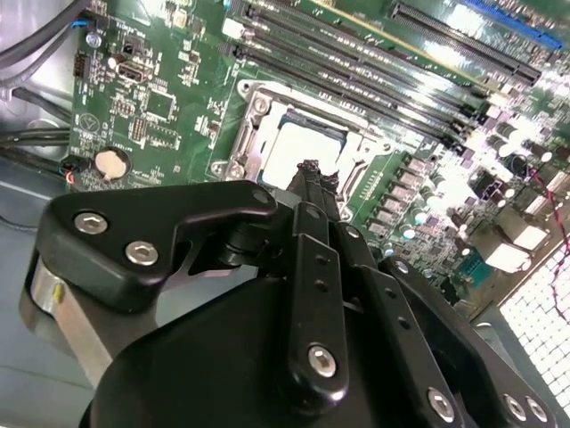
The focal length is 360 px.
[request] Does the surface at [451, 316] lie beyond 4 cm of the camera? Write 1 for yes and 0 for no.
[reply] 1
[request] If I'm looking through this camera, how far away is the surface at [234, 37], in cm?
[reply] 18.0
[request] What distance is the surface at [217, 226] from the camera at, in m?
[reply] 0.099
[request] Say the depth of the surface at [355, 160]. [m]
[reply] 0.226
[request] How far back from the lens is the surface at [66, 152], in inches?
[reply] 10.0
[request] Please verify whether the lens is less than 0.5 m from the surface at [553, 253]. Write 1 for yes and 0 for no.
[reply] 1
